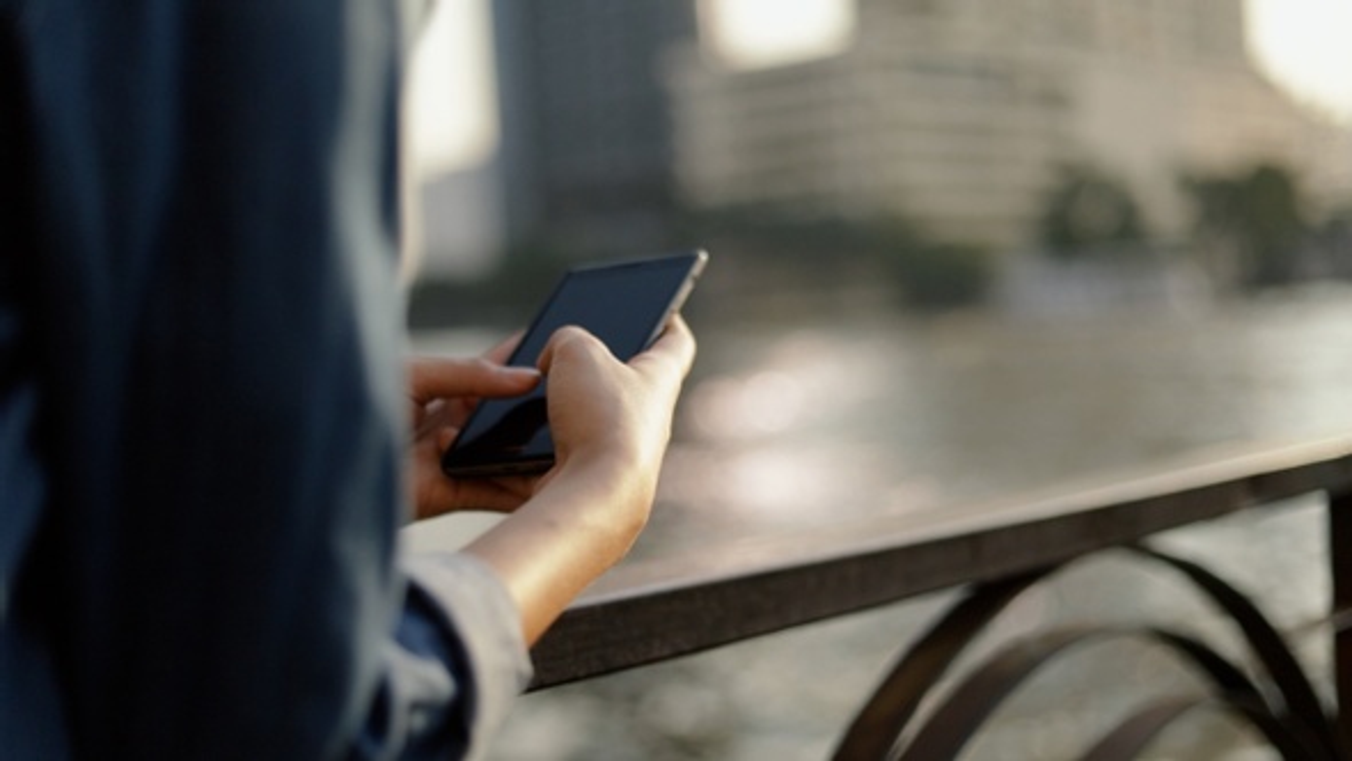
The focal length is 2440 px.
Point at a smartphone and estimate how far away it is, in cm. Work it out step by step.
Pixel: (594, 310)
Edge pixels: (457, 475), (695, 250)
Size in pixels = sqrt((695 - 457)^2 + (475 - 250)^2) = 328 px
Actual size: about 14.5 cm
Distance from the camera = focal length * actual size / size in pixels = 2440 * 14.5 / 328 = 107.9 cm
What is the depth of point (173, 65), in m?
0.754
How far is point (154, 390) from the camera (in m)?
0.754
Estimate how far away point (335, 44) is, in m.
0.759
